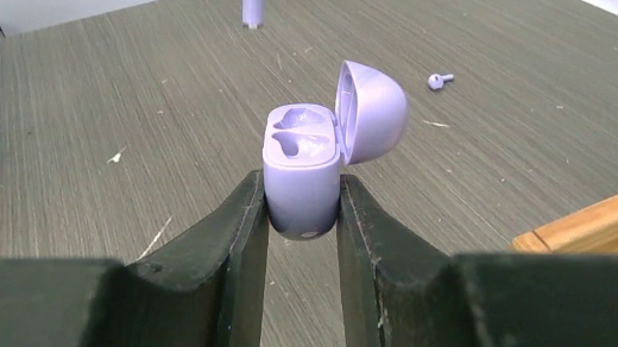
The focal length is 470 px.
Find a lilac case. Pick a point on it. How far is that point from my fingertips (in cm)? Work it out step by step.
Where the fingertips would meet: at (302, 182), depth: about 14.9 cm
Lilac case: at (309, 142), depth: about 12.5 cm
Forward = object depth - fingertip depth = 12.5 - 14.9 = -2.4 cm
Right of the fingertips: about 0.2 cm
Down from the fingertips: about -1.4 cm
Total distance = sqrt(forward^2 + right^2 + down^2) = sqrt((-2.4)^2 + 0.2^2 + (-1.4)^2) = 2.8 cm
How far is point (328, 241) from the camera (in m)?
0.336
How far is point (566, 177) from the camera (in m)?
0.372
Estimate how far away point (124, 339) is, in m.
0.043
